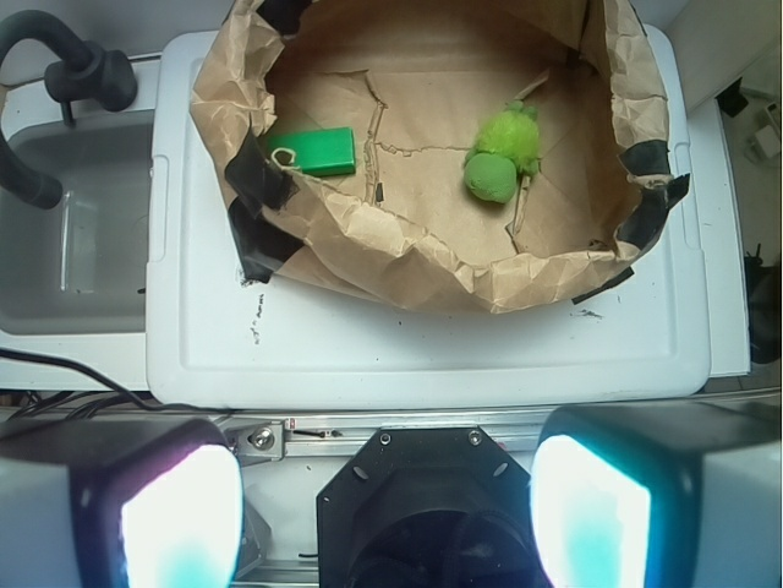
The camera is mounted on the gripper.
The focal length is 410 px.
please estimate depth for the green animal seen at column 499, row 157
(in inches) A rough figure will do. 10 inches.
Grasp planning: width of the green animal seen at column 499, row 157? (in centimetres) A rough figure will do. 6 centimetres.
